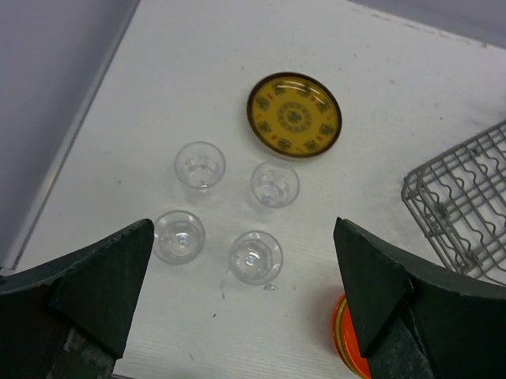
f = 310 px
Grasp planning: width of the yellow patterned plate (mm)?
149 mm.

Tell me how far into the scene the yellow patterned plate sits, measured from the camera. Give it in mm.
484 mm.

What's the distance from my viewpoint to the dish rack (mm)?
497 mm.

